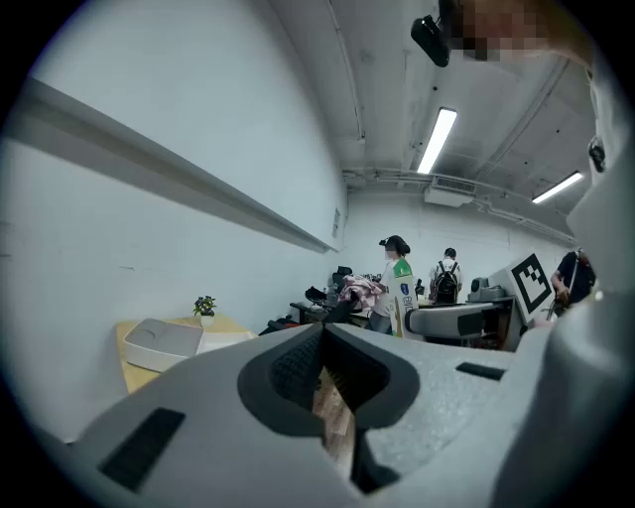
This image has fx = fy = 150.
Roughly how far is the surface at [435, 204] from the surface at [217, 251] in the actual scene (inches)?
I get 164.8in.
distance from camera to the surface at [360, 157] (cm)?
I'd estimate 246.4cm.
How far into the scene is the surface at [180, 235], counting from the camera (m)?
Approximately 0.602m.
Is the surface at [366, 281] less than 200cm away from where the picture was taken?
yes
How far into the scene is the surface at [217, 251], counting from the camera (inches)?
Roughly 32.8in.
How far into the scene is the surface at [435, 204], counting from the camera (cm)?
Approximately 297.9cm.
